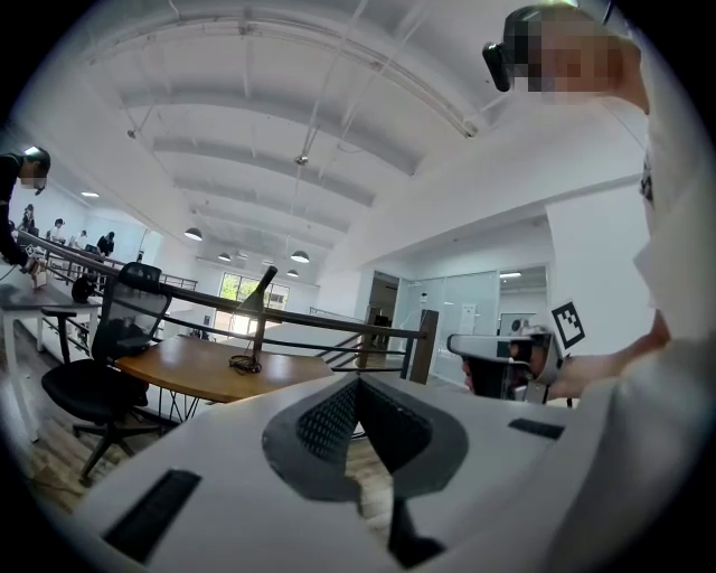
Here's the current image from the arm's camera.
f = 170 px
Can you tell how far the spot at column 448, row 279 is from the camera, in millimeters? About 3837mm from the camera.
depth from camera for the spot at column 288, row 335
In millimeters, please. It's 2560mm away.
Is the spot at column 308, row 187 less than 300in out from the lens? Yes.
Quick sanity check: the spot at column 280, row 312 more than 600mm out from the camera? Yes.
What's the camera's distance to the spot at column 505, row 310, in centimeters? I'd estimate 477.7cm.
